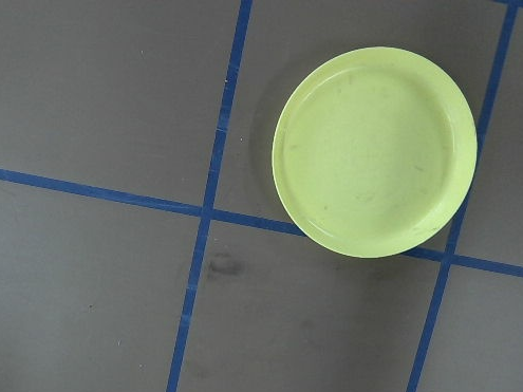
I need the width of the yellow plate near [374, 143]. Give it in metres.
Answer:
0.184
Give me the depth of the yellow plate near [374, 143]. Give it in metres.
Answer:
0.449
